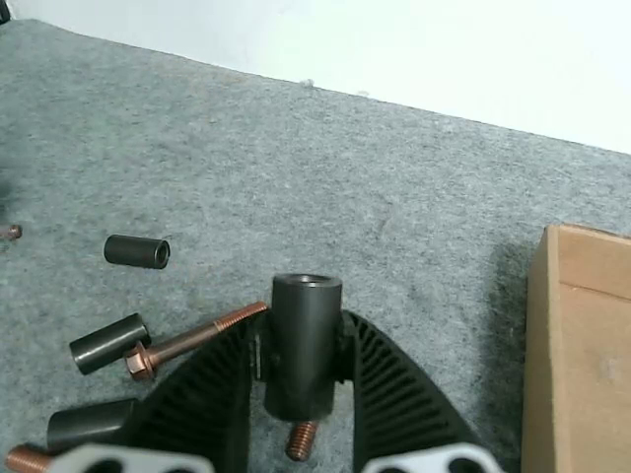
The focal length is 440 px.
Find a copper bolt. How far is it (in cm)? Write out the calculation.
Location: (303, 433)
Endpoints: (288, 437), (312, 443)
Span in pixels = √((312 - 288)² + (443 - 437)²) = 25 px
True span ≈ 1.1 cm
Depth = focal length × true span / span in pixels = 440 × 1.1 / 25 = 19.4 cm
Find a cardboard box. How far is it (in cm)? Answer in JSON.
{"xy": [577, 388], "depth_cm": 21.4}
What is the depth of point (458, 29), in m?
0.38
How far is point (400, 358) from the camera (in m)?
0.10
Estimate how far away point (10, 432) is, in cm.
19.2
